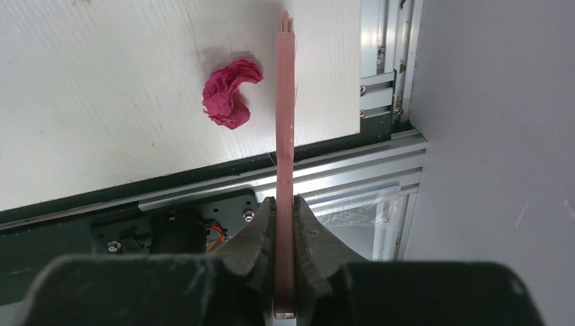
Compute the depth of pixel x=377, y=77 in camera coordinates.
306mm

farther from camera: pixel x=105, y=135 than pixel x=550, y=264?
yes

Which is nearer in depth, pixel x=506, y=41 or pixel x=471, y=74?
pixel x=506, y=41

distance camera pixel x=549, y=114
201mm

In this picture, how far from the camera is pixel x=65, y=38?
220mm

